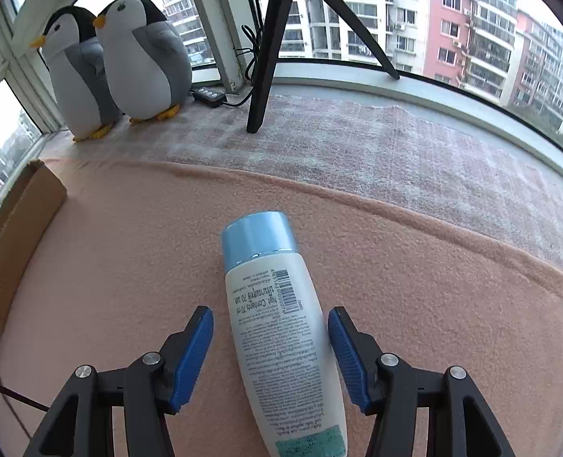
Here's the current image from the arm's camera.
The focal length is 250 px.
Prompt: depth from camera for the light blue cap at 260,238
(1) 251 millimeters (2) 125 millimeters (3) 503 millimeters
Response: (2) 125 millimeters

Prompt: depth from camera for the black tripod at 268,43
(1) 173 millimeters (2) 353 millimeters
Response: (1) 173 millimeters

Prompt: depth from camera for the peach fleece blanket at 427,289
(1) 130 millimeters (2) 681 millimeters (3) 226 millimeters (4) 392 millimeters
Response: (1) 130 millimeters

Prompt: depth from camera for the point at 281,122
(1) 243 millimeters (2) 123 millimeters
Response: (1) 243 millimeters

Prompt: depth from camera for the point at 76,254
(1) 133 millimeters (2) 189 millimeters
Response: (2) 189 millimeters

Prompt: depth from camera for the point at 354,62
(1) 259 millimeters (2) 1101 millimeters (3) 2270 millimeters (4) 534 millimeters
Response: (1) 259 millimeters

